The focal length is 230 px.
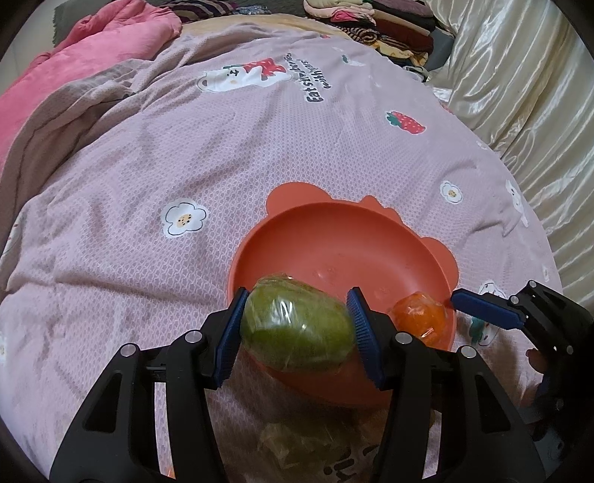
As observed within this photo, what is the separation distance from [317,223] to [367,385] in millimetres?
113

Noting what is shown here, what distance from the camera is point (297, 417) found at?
103mm

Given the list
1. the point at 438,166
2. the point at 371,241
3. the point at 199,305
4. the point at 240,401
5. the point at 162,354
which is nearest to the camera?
the point at 162,354

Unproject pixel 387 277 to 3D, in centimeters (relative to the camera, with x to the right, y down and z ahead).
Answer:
(6.6, 2.7, 15.8)

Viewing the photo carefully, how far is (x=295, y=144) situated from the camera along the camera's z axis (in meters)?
0.21

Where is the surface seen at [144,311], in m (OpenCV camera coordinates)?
(-0.101, 0.046, 0.122)

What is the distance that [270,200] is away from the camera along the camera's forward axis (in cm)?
16.3

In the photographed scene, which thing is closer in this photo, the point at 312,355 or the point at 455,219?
the point at 312,355

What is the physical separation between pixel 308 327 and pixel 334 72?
451 millimetres

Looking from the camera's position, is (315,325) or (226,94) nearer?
(315,325)

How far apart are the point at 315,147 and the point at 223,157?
9.0 cm

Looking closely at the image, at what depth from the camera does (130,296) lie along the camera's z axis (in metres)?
0.12

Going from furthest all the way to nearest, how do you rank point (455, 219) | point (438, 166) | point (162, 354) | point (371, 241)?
point (438, 166)
point (455, 219)
point (371, 241)
point (162, 354)

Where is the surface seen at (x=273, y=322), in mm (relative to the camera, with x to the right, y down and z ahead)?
(-9, 30, 82)

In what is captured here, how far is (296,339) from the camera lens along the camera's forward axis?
79mm

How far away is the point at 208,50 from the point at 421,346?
537 mm

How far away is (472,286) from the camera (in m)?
0.17

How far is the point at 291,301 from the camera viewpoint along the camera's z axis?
0.09 m

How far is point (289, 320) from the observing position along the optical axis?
0.268 feet

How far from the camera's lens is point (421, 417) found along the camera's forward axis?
40 mm

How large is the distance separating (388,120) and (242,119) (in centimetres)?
20.3

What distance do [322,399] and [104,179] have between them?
0.24 meters
